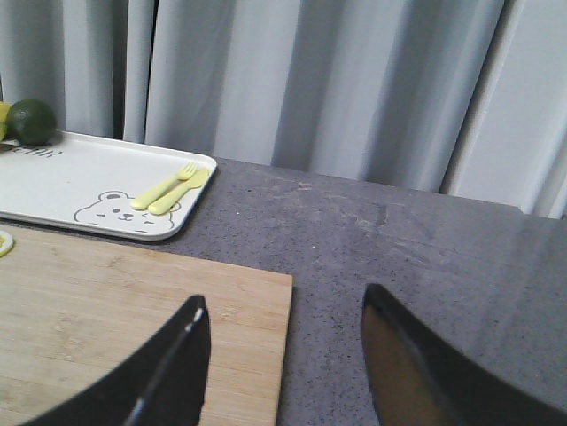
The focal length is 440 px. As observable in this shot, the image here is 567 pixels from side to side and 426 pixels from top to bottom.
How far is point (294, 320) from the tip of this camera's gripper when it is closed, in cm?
30.3

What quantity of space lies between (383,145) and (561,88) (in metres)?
0.271

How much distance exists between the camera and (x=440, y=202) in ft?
2.365

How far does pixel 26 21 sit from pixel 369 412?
76.0 cm

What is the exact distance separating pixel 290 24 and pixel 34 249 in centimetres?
47.3

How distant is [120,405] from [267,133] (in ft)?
2.305

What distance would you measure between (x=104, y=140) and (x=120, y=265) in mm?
365

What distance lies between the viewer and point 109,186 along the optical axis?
0.592 m

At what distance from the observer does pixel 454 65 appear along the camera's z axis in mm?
688

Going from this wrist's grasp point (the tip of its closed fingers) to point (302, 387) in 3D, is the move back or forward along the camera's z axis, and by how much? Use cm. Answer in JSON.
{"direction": "forward", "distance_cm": 22.5}

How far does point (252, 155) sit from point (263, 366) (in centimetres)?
49.2

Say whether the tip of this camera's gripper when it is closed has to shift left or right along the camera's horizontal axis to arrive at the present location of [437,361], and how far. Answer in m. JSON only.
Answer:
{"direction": "right", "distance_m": 0.024}

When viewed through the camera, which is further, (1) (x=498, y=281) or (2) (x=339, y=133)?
(2) (x=339, y=133)

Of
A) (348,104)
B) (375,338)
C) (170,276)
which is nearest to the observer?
(375,338)

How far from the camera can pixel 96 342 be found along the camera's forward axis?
0.335 meters

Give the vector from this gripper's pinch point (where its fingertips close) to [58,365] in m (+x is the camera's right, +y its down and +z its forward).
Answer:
(-0.160, 0.083, 0.196)

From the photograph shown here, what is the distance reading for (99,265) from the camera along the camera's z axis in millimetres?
418

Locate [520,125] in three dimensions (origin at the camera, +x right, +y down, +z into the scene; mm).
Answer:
(374, -120, 687)

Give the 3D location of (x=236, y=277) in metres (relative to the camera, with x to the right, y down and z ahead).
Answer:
(-0.043, 0.073, 0.430)

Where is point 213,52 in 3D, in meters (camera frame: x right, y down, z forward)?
(-0.112, -0.252, 0.736)

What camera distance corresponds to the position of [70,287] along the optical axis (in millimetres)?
385

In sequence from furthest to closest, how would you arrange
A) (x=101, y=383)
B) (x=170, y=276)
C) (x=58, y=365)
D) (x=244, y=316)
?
1. (x=170, y=276)
2. (x=244, y=316)
3. (x=58, y=365)
4. (x=101, y=383)

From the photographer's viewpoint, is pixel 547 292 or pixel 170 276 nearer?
pixel 170 276

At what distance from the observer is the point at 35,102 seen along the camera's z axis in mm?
663

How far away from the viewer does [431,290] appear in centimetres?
48.8

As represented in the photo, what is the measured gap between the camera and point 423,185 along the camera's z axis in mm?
770

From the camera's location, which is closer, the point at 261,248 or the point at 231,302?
the point at 231,302
